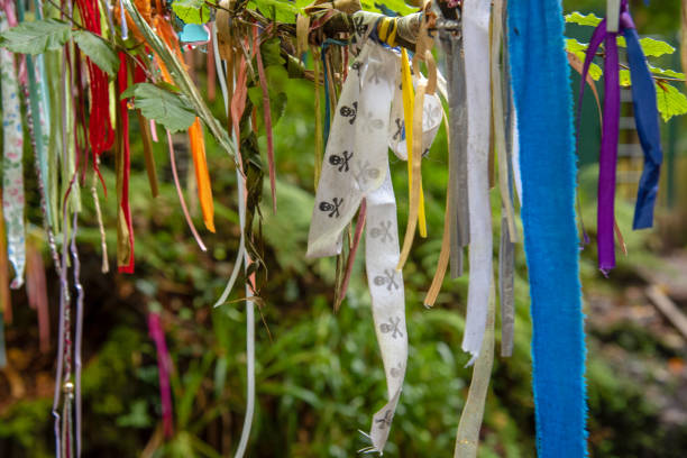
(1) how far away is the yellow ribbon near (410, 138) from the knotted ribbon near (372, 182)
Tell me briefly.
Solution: Around 49 mm, point to point.
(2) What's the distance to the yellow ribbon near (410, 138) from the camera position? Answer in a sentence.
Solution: It's 685 mm away.
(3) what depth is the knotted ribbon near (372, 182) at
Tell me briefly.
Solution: Roughly 691 mm.
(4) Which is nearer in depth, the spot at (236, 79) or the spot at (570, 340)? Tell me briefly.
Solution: Should be the spot at (570, 340).
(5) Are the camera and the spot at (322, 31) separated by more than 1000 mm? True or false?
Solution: False.
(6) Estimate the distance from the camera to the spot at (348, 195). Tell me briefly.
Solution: 703 mm, roughly.
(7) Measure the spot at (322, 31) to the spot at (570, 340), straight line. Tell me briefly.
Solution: Close to 345 mm.
